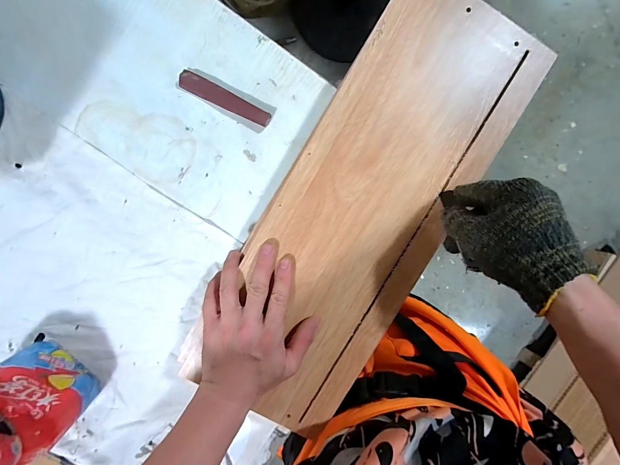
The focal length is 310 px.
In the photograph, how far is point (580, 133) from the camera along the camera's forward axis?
1.25 metres

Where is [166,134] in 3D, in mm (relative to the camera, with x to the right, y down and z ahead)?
(-174, -120, 374)

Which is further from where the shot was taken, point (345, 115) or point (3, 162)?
point (3, 162)

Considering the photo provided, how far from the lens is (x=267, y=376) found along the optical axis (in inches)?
12.64

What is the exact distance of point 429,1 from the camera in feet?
1.04

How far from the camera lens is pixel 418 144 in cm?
33.4

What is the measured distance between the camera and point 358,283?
13.79 inches

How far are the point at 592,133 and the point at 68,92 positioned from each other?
170.0 centimetres

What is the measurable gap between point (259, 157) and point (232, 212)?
0.257ft

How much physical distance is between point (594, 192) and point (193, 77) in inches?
63.92

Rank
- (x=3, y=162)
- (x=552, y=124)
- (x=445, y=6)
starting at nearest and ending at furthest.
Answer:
(x=445, y=6), (x=3, y=162), (x=552, y=124)

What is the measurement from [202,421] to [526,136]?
4.631ft

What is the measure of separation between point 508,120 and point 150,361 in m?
0.53

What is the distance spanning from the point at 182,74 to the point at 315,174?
196 millimetres

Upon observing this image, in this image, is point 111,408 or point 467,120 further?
point 111,408

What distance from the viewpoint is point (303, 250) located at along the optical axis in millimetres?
343

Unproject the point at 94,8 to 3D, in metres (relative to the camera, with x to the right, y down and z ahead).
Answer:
(-0.244, -0.254, 0.349)

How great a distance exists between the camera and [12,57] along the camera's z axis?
352mm

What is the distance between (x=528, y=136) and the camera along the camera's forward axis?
47.21 inches

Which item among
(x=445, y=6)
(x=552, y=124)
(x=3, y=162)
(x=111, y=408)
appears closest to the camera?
(x=445, y=6)

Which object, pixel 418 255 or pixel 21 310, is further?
pixel 21 310

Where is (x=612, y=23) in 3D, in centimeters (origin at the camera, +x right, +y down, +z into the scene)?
(116.0, -80.1, 117.7)

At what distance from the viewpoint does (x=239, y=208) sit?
0.39m
